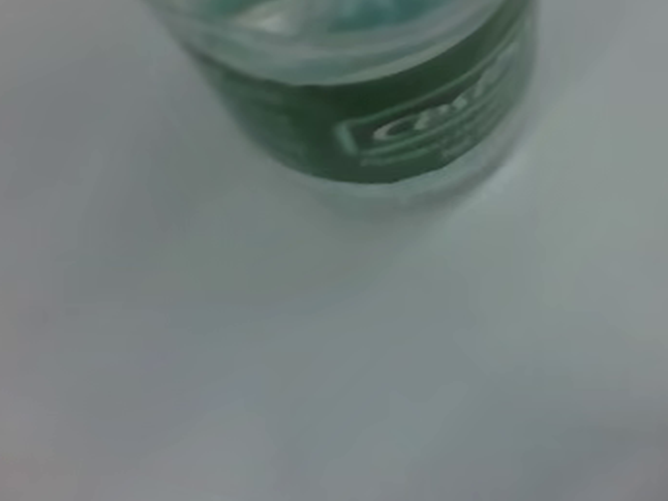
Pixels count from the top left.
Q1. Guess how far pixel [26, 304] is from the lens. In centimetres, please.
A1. Close to 23 cm.

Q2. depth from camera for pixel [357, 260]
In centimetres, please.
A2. Close to 22 cm.

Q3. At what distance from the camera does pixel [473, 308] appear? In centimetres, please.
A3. About 22 cm from the camera.

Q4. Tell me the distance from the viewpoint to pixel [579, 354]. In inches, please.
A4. The camera is 8 in from pixel [579, 354].

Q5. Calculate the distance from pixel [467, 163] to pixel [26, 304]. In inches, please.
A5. The distance is about 4 in.

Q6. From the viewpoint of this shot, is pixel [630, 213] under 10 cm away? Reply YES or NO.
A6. NO

